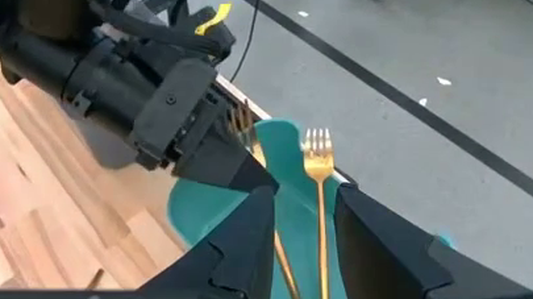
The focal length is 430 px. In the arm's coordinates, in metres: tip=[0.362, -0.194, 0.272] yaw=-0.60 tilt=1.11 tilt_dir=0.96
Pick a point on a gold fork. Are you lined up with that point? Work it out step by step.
Gold fork: pixel (319, 165)
Going straight down, the gripper lands: below the picture
Gap right in the picture ≈ 0.042 m
Gap up in the picture ≈ 0.180 m
Picture right, in the arm's axes = (cos(yaw), sin(yaw)) = (cos(-0.60), sin(-0.60)) = (0.825, -0.565)
Picture up, in the arm's axes = (-sin(yaw), cos(yaw)) = (0.565, 0.825)
Move = gap right * picture right + gap up * picture up = 0.042 * (0.825, -0.565) + 0.180 * (0.565, 0.825) = (0.136, 0.125) m
Target = tip + move = (0.362, -0.194) + (0.136, 0.125) = (0.498, -0.069) m
Distance to move = sqrt(0.136^2 + 0.125^2) = 0.185 m
Lined up (within 0.02 m)? 0.185 >= 0.02, so no
